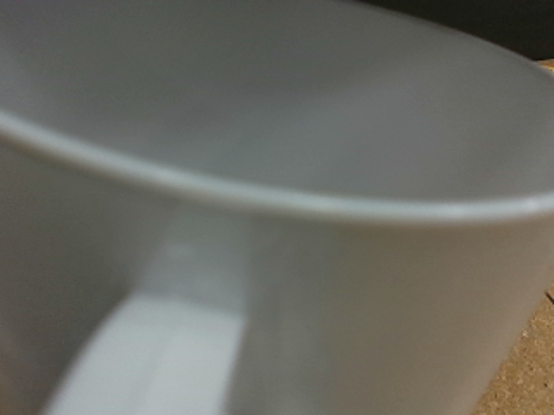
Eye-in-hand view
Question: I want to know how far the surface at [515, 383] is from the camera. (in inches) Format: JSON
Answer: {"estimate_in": 9.9}

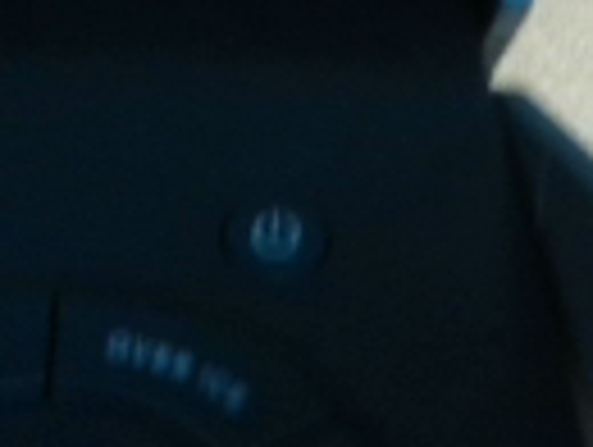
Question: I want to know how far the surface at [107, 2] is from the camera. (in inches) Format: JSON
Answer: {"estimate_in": 6.9}

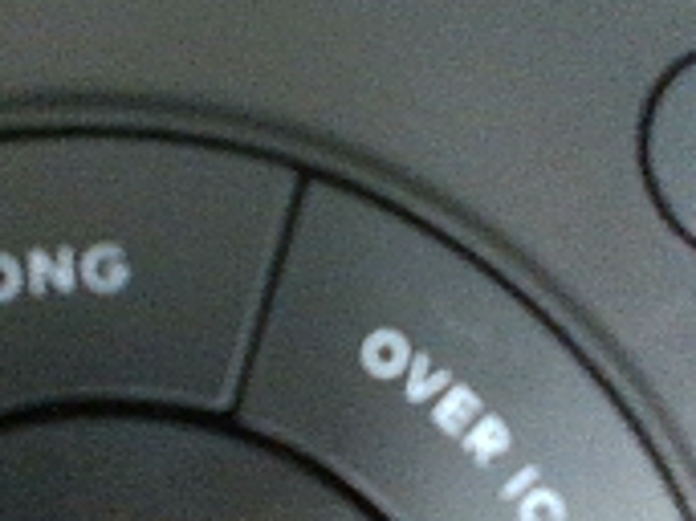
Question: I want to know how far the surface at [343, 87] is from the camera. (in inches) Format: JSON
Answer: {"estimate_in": 2.5}

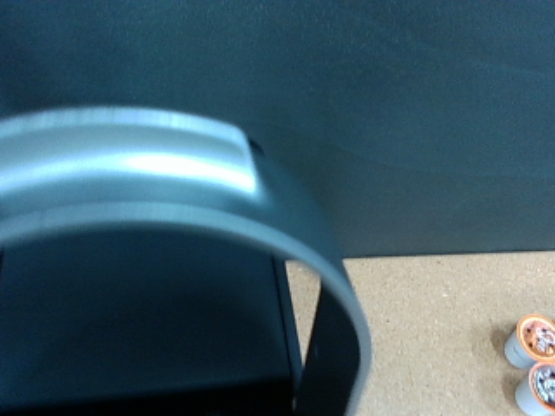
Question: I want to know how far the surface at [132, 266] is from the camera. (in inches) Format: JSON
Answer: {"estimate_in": 8.6}

